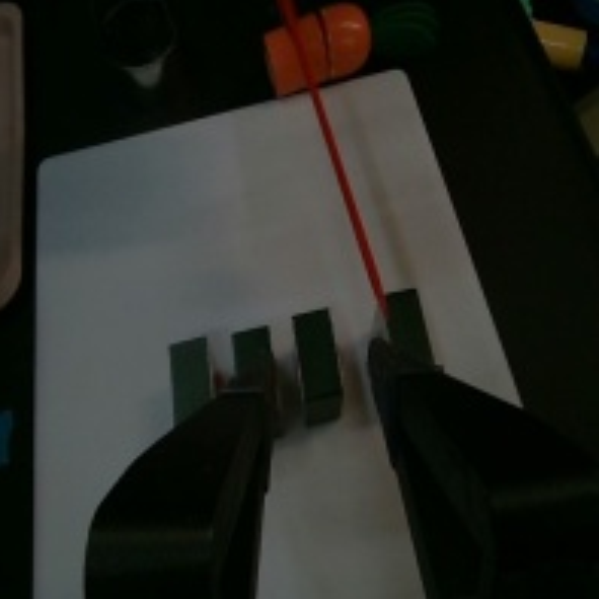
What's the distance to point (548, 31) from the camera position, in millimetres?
About 553 millimetres from the camera.
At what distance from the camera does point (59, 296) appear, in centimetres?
It's about 30.6 centimetres away.
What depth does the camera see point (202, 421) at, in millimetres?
About 98 millimetres from the camera.
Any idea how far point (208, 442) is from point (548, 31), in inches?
Around 24.5 inches, point to point.
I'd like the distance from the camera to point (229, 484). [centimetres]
About 7.9 centimetres.
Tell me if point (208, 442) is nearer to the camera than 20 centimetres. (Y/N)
Y.
